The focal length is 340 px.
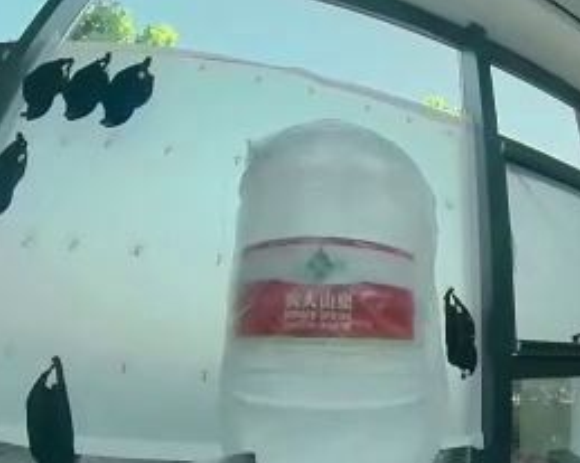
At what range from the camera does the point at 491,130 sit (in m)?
1.165

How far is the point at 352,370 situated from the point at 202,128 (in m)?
1.019

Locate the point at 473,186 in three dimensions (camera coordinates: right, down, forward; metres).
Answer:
(0.670, -0.189, 1.144)

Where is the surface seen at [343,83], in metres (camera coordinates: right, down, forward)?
(0.179, -0.568, 1.268)

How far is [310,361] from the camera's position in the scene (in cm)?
30.3

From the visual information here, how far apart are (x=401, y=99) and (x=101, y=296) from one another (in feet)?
4.000

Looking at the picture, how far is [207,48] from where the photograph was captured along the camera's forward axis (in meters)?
1.287

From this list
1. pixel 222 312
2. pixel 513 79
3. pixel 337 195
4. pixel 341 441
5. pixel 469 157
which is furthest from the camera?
pixel 513 79

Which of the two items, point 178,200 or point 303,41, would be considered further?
point 303,41

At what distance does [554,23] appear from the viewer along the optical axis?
1.210 metres

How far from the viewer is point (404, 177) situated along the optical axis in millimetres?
401

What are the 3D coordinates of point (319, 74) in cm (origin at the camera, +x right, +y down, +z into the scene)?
(8.5, -59.5, 127.1)

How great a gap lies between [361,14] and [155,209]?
1.238m

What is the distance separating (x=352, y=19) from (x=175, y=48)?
30.18 inches

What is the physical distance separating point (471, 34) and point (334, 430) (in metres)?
1.801

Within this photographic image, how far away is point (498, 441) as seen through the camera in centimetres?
76.4

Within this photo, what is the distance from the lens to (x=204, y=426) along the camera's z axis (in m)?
0.839

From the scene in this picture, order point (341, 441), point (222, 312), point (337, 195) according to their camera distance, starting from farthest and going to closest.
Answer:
point (222, 312) > point (337, 195) > point (341, 441)

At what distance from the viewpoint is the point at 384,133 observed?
1.207 m

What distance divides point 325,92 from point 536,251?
3.298 feet

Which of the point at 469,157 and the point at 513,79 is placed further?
the point at 513,79

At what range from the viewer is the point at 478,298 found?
0.985 m

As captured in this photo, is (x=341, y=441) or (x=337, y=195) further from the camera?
(x=337, y=195)
